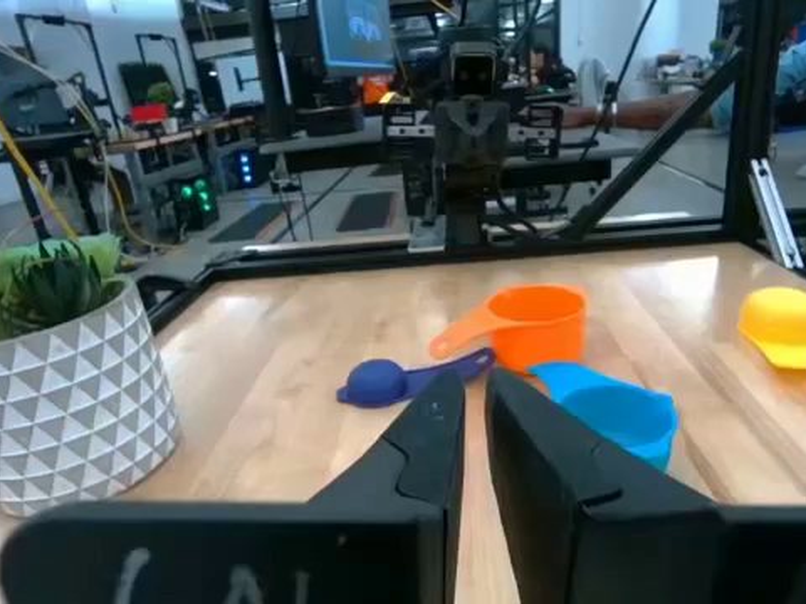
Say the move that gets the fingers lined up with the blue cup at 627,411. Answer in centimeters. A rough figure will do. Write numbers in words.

Right: twelve centimetres and down: thirteen centimetres

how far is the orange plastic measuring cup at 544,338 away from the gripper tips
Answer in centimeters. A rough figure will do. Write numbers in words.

Thirty-three centimetres

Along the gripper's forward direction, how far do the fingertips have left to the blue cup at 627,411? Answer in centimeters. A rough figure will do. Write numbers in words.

Twenty-one centimetres

